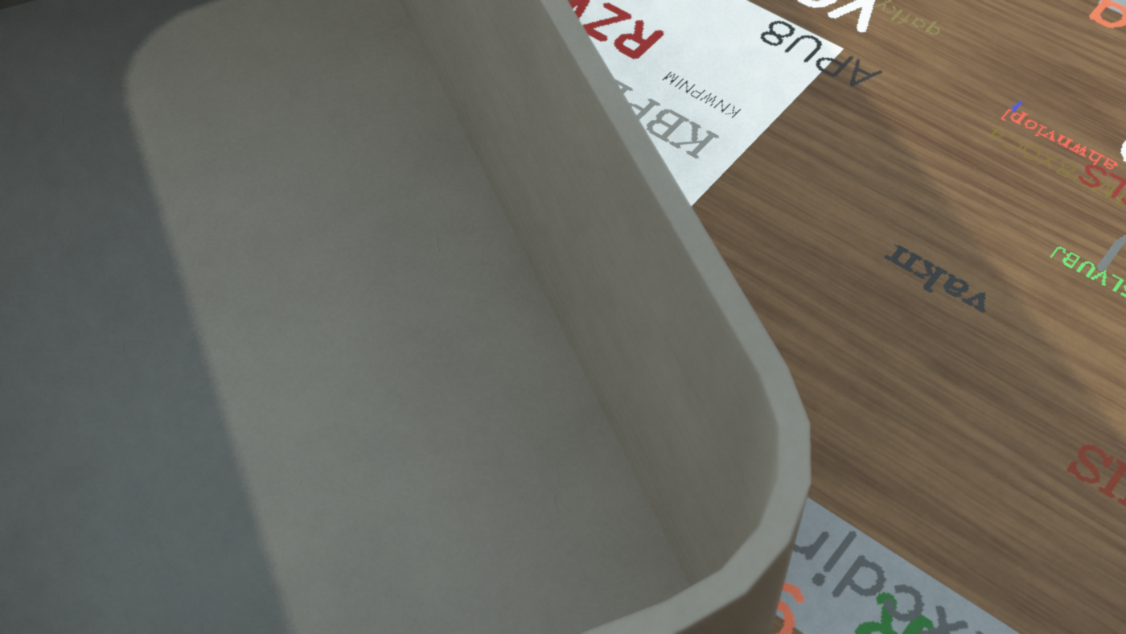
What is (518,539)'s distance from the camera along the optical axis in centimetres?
28.4

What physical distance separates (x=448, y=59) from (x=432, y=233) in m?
0.043

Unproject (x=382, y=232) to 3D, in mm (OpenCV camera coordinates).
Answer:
(-42, -19, 330)

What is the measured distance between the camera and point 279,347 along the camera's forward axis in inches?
12.25

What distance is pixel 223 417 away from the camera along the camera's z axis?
0.301 m

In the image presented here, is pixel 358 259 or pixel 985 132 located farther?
pixel 985 132

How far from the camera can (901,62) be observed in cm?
36.6

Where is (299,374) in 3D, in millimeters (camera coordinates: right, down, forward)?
(-56, 12, 307)

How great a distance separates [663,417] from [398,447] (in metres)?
0.066

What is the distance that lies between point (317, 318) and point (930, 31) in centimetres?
17.6

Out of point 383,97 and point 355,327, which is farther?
point 383,97

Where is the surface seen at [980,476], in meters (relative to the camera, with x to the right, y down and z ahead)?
(0.086, 0.033, 0.295)

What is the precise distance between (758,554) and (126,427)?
0.163m

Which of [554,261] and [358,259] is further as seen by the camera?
[358,259]

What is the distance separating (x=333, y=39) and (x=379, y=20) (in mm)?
13

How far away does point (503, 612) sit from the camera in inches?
10.80

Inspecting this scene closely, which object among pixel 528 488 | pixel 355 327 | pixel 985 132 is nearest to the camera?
pixel 528 488

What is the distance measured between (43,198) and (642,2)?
0.159 meters

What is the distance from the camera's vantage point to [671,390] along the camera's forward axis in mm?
247

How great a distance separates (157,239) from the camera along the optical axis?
32.9 cm

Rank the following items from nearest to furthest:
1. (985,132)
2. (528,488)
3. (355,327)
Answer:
1. (528,488)
2. (355,327)
3. (985,132)

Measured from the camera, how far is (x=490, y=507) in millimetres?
288

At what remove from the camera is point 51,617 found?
0.900 ft
